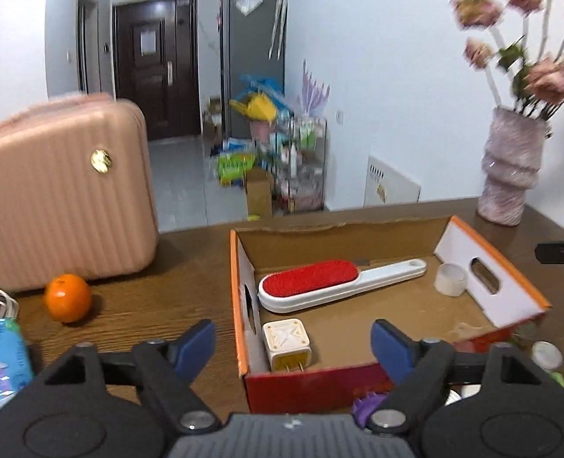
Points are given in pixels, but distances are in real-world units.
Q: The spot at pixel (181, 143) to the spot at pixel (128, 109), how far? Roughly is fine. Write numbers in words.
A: Four hundred six centimetres
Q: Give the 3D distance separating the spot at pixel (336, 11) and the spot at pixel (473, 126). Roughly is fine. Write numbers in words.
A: One hundred twenty-one centimetres
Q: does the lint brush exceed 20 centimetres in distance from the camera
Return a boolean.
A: True
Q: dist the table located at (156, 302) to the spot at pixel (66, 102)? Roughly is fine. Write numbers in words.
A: Thirty centimetres
